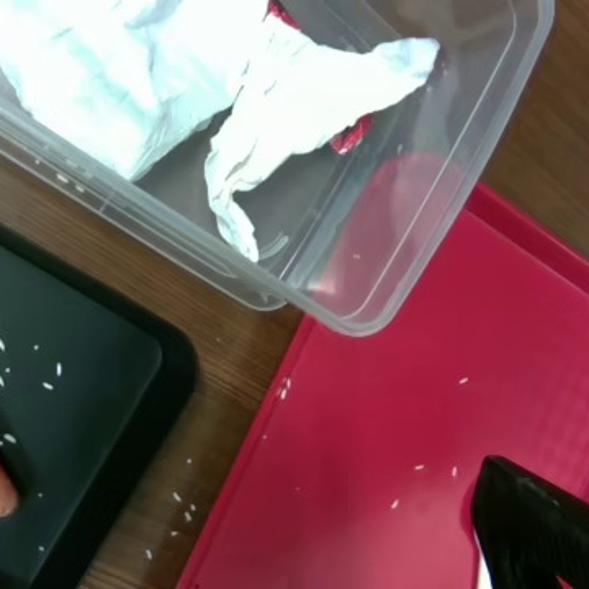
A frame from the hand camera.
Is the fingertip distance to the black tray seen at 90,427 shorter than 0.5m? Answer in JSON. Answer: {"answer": true}
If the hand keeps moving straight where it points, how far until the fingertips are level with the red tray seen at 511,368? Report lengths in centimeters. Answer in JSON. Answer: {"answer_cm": 24.2}
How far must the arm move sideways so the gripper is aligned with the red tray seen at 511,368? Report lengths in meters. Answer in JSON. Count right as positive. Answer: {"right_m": 0.205}
